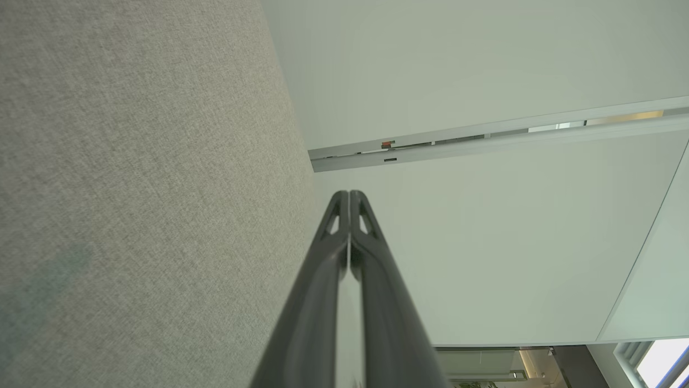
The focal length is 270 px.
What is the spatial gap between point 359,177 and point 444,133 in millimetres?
257

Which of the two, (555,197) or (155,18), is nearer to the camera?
(155,18)

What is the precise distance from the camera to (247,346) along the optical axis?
0.235 metres

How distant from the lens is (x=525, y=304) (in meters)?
1.022

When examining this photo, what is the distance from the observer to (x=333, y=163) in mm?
775

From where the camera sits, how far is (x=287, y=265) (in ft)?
1.043

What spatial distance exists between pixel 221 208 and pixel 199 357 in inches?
4.25

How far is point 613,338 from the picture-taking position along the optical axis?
1095 mm

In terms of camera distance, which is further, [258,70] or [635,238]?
[635,238]

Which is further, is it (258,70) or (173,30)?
(258,70)

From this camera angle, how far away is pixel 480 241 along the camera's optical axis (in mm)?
877

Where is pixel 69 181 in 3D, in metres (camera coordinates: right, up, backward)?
(-0.131, 0.006, -0.122)

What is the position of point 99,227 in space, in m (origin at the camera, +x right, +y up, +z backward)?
(-0.125, -0.017, -0.134)

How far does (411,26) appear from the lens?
57.4 centimetres

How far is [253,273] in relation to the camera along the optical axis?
25.3 centimetres

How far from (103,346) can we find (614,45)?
2.972 ft

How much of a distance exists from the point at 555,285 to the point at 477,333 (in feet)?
1.220

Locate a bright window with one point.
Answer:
[665,360]
